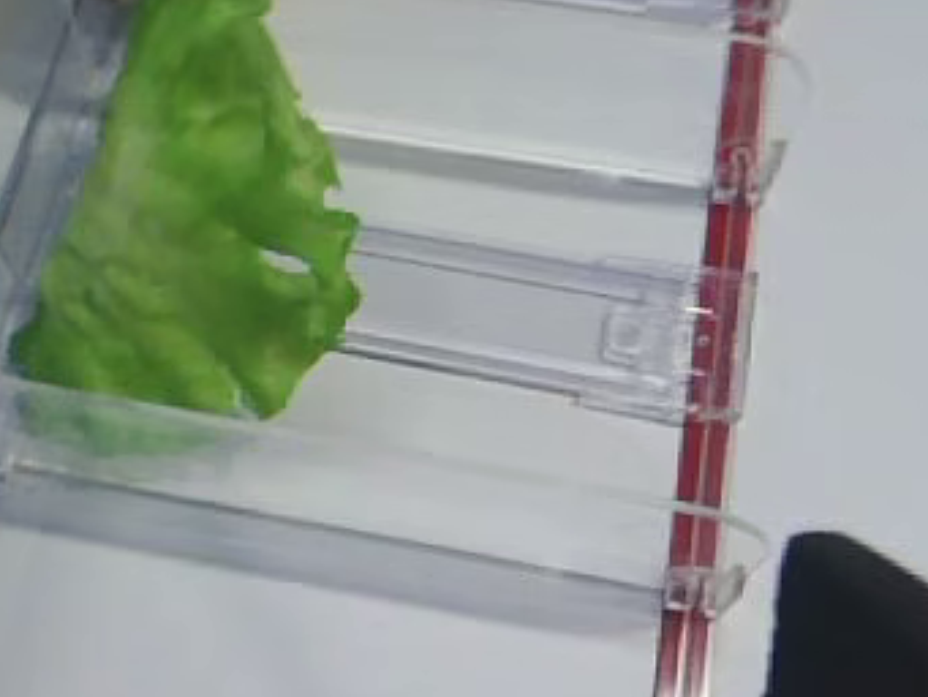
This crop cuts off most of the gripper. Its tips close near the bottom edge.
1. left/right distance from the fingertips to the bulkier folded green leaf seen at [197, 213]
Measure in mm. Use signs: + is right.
-22
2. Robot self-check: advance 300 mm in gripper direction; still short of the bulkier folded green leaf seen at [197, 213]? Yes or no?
No.
